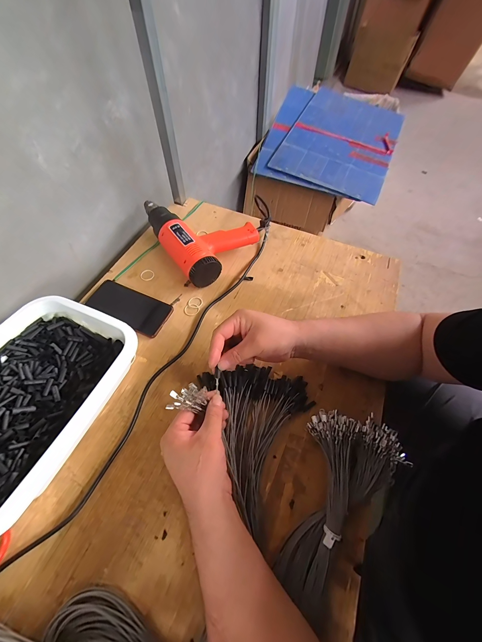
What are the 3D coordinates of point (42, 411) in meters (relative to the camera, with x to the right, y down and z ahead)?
(-0.290, 0.133, 0.368)

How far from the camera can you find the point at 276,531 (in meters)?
0.34

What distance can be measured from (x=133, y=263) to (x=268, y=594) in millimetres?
587

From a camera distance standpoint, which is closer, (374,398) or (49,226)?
(374,398)

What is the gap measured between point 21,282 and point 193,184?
638 mm

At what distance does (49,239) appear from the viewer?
483 millimetres

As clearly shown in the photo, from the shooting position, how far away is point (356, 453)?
1.202ft

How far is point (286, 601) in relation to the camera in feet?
0.89

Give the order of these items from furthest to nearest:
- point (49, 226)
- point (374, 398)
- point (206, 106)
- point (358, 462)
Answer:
point (206, 106) > point (49, 226) > point (374, 398) > point (358, 462)

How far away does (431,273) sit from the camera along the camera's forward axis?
5.019ft

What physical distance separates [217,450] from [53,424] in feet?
0.77

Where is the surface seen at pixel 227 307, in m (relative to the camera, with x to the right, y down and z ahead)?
(-0.027, -0.027, 0.516)

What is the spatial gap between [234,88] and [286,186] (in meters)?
0.43

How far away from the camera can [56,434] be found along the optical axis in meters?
0.34

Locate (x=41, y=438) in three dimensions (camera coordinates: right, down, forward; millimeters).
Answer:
(-264, 156, 333)

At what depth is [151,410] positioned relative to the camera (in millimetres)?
408

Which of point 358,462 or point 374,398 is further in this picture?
point 374,398

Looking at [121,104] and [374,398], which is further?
[121,104]

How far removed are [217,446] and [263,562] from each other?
0.14 m

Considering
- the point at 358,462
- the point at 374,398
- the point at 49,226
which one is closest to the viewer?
the point at 358,462

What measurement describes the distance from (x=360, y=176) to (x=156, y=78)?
3.479 ft

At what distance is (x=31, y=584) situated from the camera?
0.31 m

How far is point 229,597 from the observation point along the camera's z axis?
0.779ft
